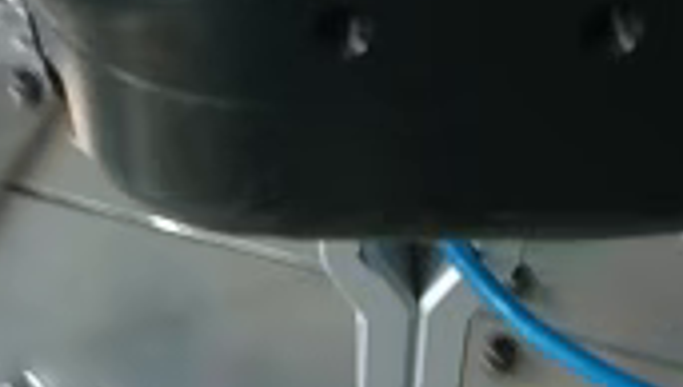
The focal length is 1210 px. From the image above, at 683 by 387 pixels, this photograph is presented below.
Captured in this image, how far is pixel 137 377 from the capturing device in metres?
0.330

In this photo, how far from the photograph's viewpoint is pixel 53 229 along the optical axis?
369 millimetres

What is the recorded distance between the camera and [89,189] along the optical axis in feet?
1.254

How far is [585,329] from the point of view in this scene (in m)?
0.359

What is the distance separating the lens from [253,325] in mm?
348

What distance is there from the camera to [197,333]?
13.56 inches

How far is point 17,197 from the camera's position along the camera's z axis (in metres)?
0.376

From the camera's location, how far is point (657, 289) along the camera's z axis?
37.4 cm

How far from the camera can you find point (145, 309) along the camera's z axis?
349 millimetres
